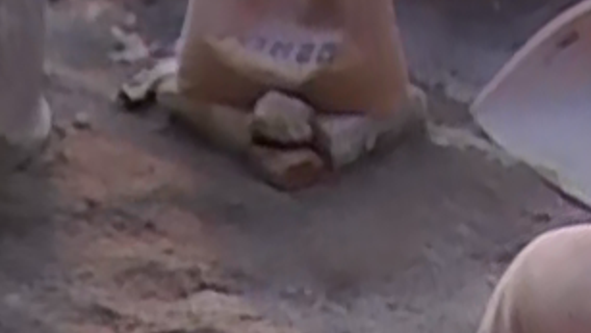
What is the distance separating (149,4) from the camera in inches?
89.87

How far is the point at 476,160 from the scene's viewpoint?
1.66 meters

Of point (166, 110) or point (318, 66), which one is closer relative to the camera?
point (318, 66)

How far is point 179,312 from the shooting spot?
4.413 feet

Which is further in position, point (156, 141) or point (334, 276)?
point (156, 141)

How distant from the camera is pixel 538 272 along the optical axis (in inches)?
21.78

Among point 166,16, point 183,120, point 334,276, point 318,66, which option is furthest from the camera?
point 166,16

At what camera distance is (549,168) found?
167.3 cm

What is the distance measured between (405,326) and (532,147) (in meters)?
0.54

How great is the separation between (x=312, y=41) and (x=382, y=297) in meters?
0.42

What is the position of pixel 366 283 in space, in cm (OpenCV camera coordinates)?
(9.0, 14.9, 139.4)

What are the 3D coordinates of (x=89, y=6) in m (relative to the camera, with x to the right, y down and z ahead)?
(-0.399, -0.311, 2.171)

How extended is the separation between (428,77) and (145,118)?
1.560ft

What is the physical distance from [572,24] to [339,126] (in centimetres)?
45.0

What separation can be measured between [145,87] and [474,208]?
630mm

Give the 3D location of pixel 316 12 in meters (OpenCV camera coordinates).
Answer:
(0.035, -0.252, 1.801)

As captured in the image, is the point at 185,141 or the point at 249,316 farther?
the point at 185,141

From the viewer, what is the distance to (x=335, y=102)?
162.9cm

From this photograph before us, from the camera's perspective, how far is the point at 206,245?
145.7 cm

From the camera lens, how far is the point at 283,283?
1.41 m

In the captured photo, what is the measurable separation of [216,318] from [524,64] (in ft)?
2.38

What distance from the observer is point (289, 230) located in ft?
4.98

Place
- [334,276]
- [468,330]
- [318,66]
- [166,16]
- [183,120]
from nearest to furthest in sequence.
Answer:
[468,330] → [334,276] → [318,66] → [183,120] → [166,16]
